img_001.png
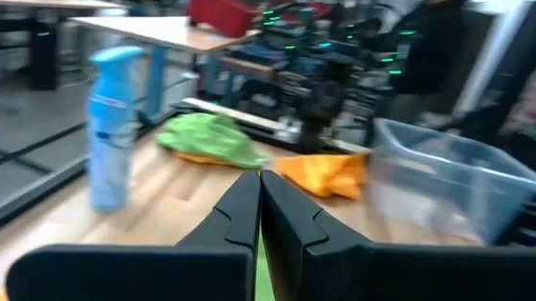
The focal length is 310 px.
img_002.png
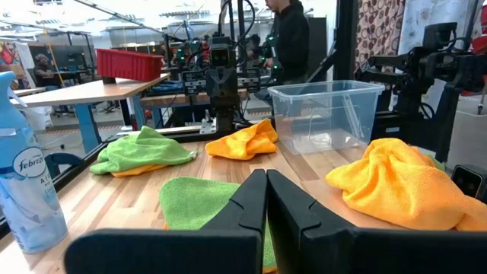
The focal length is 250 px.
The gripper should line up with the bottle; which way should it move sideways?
left

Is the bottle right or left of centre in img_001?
left

